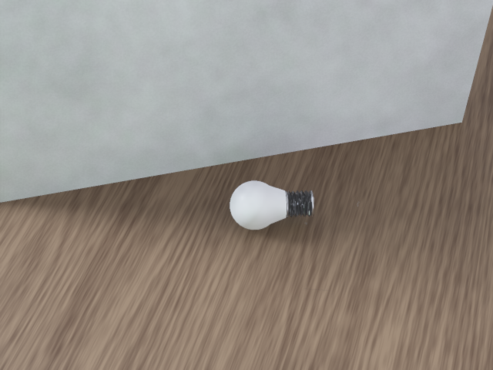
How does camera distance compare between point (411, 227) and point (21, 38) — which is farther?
point (411, 227)

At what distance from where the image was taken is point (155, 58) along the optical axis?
0.379 m

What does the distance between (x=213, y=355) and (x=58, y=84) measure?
0.412ft

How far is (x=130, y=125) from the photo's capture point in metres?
0.401

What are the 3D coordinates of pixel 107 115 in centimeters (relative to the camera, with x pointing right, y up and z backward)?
(-5.9, 3.0, -39.3)

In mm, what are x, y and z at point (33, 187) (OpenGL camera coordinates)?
(-95, -1, -412)

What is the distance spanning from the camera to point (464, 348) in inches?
14.42

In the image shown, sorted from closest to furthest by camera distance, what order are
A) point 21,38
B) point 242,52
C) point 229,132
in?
point 21,38
point 242,52
point 229,132

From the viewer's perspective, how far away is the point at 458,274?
0.391 meters

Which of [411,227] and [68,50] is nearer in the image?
[68,50]

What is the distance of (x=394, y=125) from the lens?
1.462 feet

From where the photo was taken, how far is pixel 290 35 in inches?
15.30

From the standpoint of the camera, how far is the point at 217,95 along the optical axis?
40.2cm

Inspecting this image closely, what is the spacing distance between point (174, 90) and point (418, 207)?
0.122 meters

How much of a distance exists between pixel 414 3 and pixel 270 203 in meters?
0.105

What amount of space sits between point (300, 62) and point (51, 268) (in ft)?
0.452

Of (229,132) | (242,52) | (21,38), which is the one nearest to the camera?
(21,38)

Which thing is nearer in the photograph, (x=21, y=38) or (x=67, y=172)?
(x=21, y=38)

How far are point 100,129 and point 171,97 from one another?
0.034 metres

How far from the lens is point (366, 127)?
442 mm

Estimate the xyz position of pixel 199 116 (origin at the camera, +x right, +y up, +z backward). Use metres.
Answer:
(-0.021, 0.030, -0.408)

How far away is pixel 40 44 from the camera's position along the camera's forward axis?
358 mm

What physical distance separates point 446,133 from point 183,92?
0.137 meters
